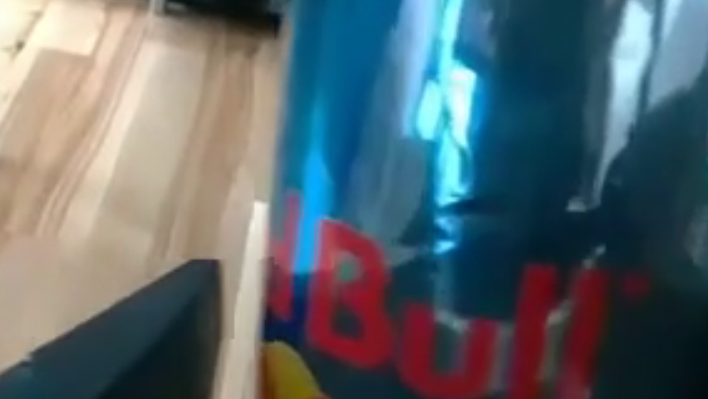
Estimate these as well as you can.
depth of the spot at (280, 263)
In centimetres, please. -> 8.6
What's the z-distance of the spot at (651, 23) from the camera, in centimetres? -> 6.7
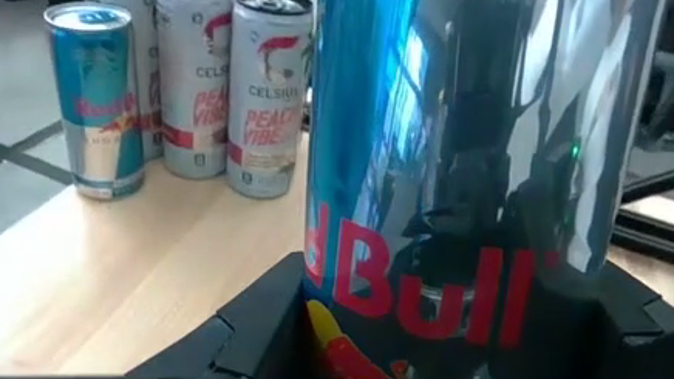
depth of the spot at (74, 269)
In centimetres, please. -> 33.0
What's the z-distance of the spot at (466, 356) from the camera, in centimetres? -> 7.0
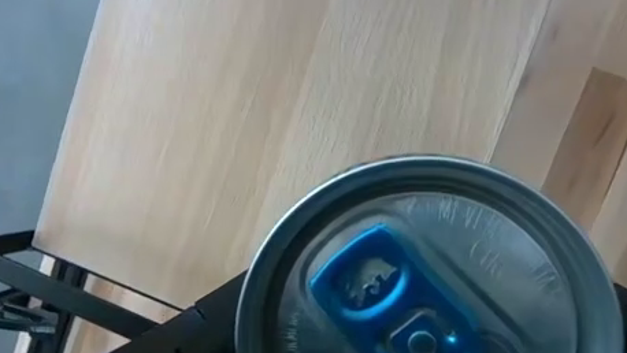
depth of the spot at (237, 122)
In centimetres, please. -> 20.6
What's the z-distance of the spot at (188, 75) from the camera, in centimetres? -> 21.1
